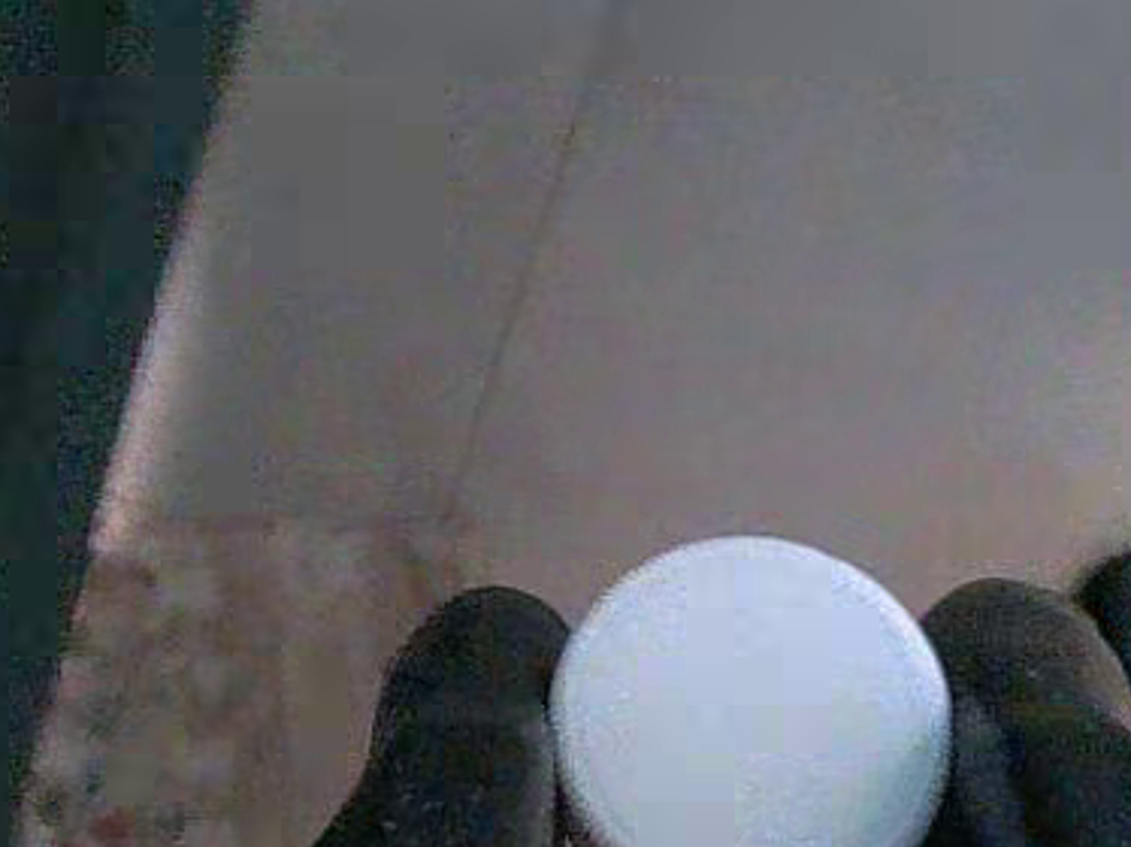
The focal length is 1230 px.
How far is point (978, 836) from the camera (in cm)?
7.7
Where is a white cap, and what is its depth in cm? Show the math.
Location: (748, 718)
Endpoints: (561, 756), (948, 709)
Apparent span = √((948 − 561)² + (756 − 709)²) = 390 px
True span ≈ 2.7 cm
Distance = focal length × true span / apparent span = 1230 × 2.7 / 390 = 8.5 cm
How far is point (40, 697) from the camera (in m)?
0.72
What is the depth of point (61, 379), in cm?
67.1
